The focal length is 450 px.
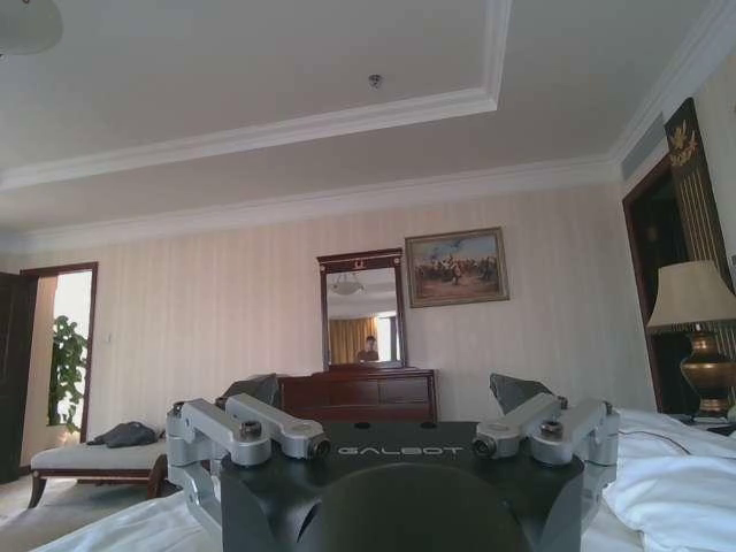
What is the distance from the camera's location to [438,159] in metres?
3.485

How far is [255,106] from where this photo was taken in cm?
287.3

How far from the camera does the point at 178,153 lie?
3262 millimetres

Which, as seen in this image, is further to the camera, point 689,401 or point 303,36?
point 689,401

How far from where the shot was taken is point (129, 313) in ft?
13.869

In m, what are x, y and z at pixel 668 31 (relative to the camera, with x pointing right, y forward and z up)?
(1.540, 2.259, 1.247)

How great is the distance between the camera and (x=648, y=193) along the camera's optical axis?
3.082 metres

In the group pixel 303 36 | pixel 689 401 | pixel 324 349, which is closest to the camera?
pixel 303 36

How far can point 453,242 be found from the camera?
3.708 m

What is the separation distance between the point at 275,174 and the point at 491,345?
2.169 m

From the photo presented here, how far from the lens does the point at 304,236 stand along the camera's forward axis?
400.7 centimetres

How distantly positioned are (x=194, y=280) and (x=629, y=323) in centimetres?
363.7

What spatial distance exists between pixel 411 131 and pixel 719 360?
7.034 ft

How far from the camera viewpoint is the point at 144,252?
14.183 ft

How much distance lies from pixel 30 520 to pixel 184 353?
60.66 inches

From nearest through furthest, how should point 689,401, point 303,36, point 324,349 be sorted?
point 303,36, point 689,401, point 324,349

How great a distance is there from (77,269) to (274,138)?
2.734 m

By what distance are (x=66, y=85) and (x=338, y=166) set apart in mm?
1800

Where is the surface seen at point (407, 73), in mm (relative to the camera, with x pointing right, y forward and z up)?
(259, 2632, 1205)

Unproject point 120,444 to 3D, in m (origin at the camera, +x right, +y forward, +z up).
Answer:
(-1.866, 3.429, -1.275)

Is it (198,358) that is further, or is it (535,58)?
(198,358)

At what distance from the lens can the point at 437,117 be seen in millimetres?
2905
